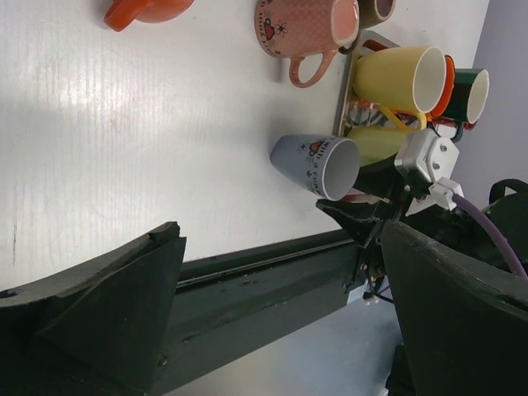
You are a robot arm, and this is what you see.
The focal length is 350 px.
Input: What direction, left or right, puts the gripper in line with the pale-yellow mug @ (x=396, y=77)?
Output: Right, I think.
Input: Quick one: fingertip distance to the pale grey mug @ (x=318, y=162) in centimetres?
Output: 21.3 cm from the fingertips.
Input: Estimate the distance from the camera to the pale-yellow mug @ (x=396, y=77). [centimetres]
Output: Maybe 42.9 cm.
